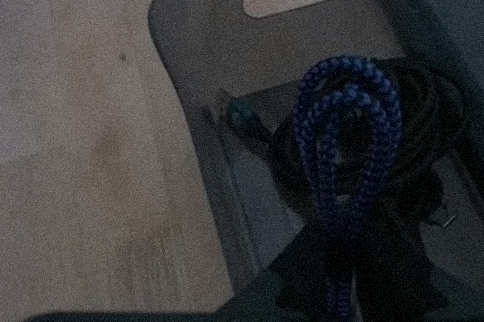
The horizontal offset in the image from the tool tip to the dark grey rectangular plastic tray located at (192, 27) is 0.055 metres to the left.
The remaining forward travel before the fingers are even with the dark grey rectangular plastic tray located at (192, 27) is 0.072 metres.
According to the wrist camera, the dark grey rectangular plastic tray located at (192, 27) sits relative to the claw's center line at 0.056 metres up.
